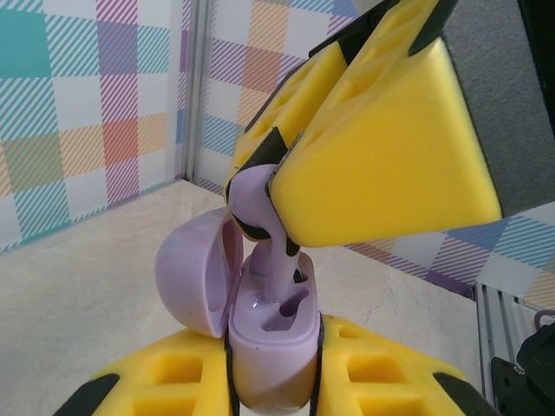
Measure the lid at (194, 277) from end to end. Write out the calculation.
Physical size ≈ 2.7 cm
Edges: (183, 323), (212, 211)
Size in the image = sqrt((212 - 183)^2 + (323 - 211)^2) = 116 px
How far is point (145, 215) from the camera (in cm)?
69.8
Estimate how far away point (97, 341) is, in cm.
42.6
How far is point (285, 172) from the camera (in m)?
0.06
